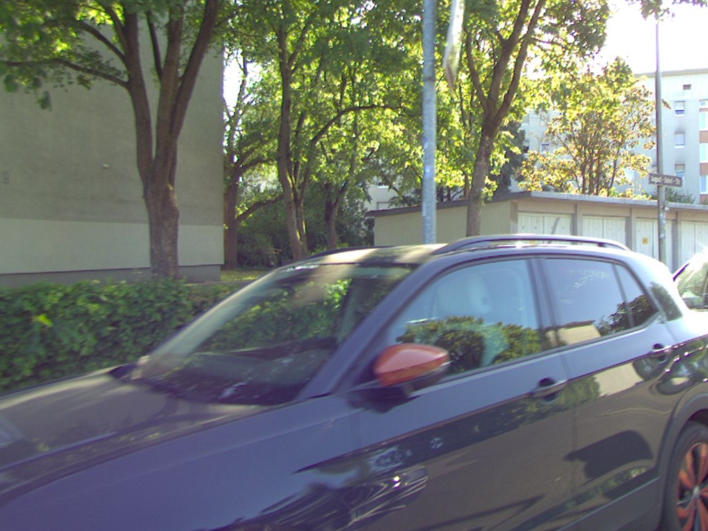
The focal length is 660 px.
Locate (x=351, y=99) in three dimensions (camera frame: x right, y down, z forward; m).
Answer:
(-0.05, -4.20, 17.13)

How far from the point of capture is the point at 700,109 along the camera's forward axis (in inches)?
2101

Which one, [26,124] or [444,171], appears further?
[444,171]

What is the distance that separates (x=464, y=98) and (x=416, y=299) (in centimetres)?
1090

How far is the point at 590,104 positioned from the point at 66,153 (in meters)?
14.0

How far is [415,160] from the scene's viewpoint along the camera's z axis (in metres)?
24.2

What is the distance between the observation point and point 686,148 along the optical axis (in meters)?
53.9

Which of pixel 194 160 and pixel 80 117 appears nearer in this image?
pixel 80 117

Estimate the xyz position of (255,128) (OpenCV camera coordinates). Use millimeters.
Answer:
(-3463, -4692, 23465)

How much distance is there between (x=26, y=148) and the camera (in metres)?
17.5

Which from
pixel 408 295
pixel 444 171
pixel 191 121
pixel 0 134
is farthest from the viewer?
pixel 444 171

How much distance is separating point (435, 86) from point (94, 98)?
16649mm

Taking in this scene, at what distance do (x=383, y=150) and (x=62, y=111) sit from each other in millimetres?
14155

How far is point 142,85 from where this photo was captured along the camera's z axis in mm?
13386

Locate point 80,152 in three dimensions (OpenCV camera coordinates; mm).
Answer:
(-7762, -3119, 19195)

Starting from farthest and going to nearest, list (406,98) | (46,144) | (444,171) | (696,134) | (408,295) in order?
(696,134) → (444,171) → (46,144) → (406,98) → (408,295)

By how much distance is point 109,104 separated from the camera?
20079mm

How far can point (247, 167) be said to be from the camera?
141ft

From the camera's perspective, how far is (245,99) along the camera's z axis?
99.2ft

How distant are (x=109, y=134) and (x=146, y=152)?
7.59m

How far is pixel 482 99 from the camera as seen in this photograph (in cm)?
1148

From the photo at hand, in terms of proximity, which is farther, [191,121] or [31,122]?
[191,121]

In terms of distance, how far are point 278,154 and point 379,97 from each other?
11.4 feet
